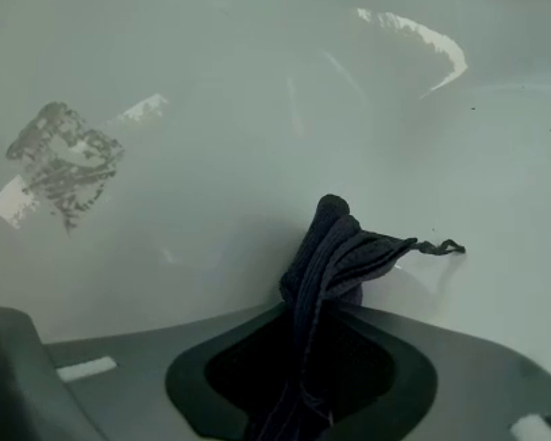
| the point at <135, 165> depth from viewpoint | 10.7 cm. |
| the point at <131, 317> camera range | 10.3 cm. |
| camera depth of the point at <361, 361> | 6.6 cm. |
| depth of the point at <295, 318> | 9.6 cm. |
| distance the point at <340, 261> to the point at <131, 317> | 12.1 cm. |
